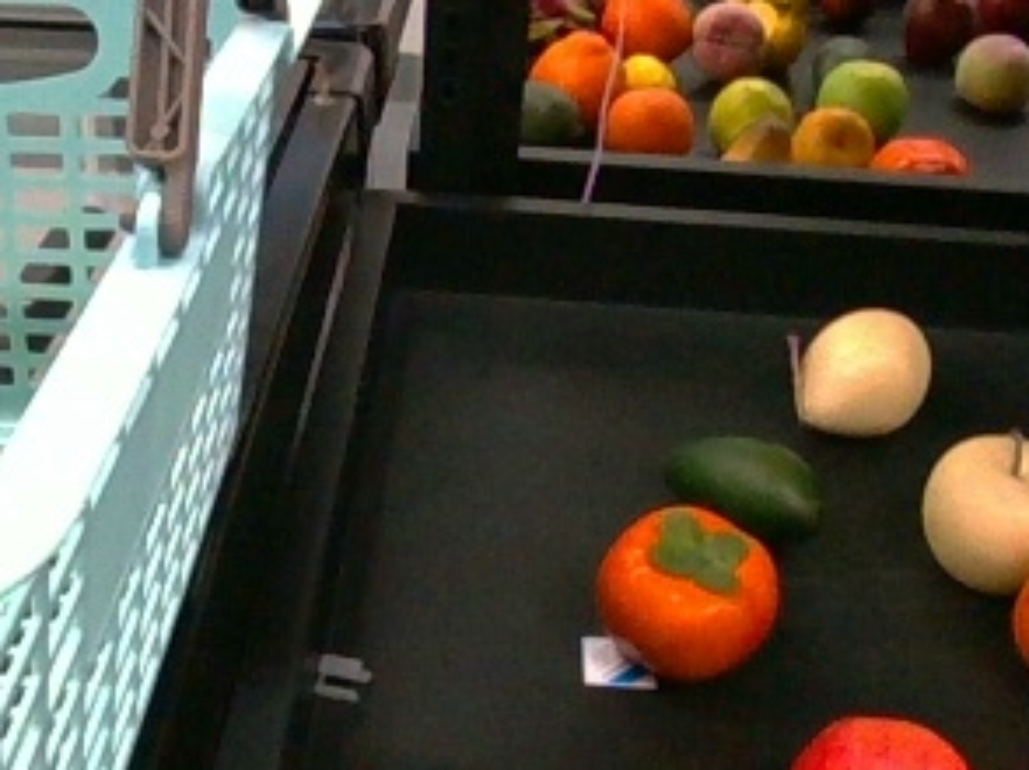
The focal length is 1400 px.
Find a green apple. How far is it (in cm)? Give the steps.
Location: (866, 85)
Edge pixels: (831, 71), (905, 117)
Apparent size = sqrt((905 - 831)**2 + (117 - 71)**2) = 87 px
True size ~ 8.1 cm
Depth = focal length * true size / apparent size = 1400 * 8.1 / 87 = 130.3 cm
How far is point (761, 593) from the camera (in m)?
0.664
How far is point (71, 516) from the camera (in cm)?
20.7
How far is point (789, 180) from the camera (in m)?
1.061
